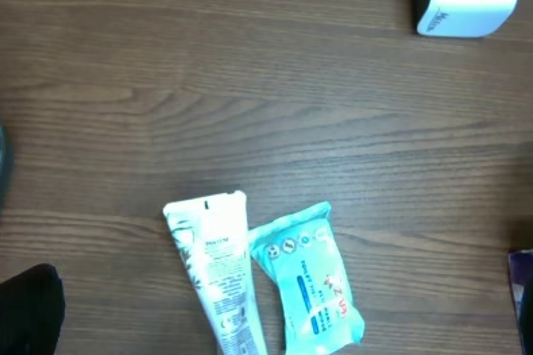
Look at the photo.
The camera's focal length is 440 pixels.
How much space is there between your fingertips and the tube located at (207, 220)?
[A] 470 millimeters [B] 299 millimeters
[B] 299 millimeters
How far off is the teal packet located at (293, 247) from whoever took this picture?
[A] 913 millimeters [B] 253 millimeters [C] 595 millimeters [D] 388 millimeters
[D] 388 millimeters
sideways move needed to align with the teal packet located at (293, 247)?
Right by 7 millimeters.
